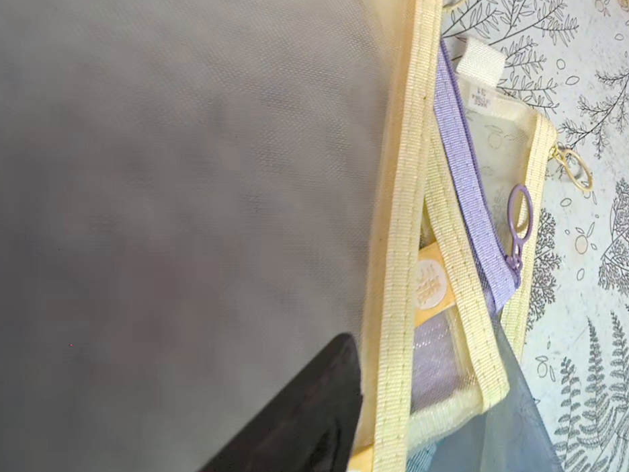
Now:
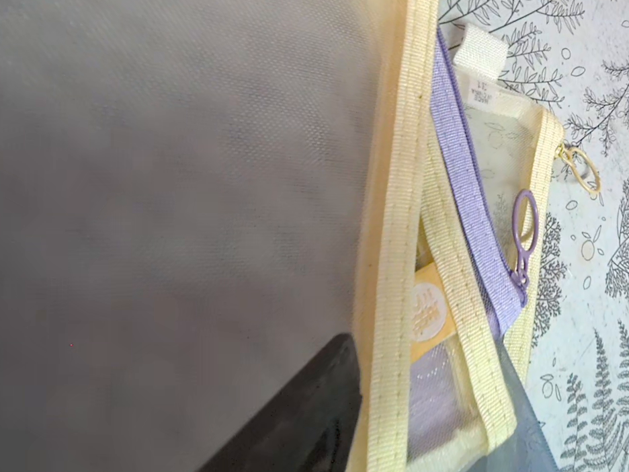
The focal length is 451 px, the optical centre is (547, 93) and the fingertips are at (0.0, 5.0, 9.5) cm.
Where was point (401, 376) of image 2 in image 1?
[406, 334]
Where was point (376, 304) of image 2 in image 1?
[385, 272]
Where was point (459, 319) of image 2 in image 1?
[458, 292]
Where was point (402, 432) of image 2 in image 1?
[406, 382]
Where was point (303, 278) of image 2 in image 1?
[320, 251]
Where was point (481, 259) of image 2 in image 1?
[478, 242]
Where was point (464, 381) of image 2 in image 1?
[462, 347]
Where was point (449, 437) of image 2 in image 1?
[448, 395]
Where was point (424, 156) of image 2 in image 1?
[428, 149]
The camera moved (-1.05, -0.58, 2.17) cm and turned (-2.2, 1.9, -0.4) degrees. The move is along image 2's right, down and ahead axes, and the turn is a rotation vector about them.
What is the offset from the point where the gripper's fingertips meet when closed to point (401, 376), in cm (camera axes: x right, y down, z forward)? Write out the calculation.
Match in image 1: (406, 334)
Lens distortion: small
Without the rotation = (406, 334) rotated by (2.2, -1.9, 0.4) degrees = (391, 314)
Disparity in y = 314 - 376 = -62 px
Pixels from centre = 314 - 93 = 221 px
Depth = (focal length * move down - pixels from centre * move ahead) / disparity = (451 * (-0.58) - 221 * 2.17) / (-62) = (-261.58 - 479.57) / (-62) = -741.15 / (-62) = 12.0 cm
Right of the camera ≈ -3.9 cm
Down from the camera ≈ 7.0 cm
Offset = (right, down, depth) - fingertips = (-3.9, 7.0, 12.0) - (0.0, 5.0, 9.5) = (-3.9, 2.0, 2.5) cm
Would the fingertips close on that exact spot? no
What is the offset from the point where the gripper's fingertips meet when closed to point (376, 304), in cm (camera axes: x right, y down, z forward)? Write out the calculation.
Match in image 1: (385, 272)
Lens distortion: small
Without the rotation = (385, 272) rotated by (2.2, -1.9, 0.4) degrees = (369, 253)
Disparity in y = 253 - 304 = -51 px
Pixels from centre = 253 - 93 = 160 px
Depth = (focal length * move down - pixels from centre * move ahead) / disparity = (451 * (-0.58) - 160 * 2.17) / (-51) = (-261.58 - 347.2) / (-51) = -608.78 / (-51) = 11.9 cm
Right of the camera ≈ -4.5 cm
Down from the camera ≈ 5.2 cm
Offset = (right, down, depth) - fingertips = (-4.5, 5.2, 11.9) - (0.0, 5.0, 9.5) = (-4.5, 0.2, 2.4) cm
Would the fingertips close on that exact spot? no
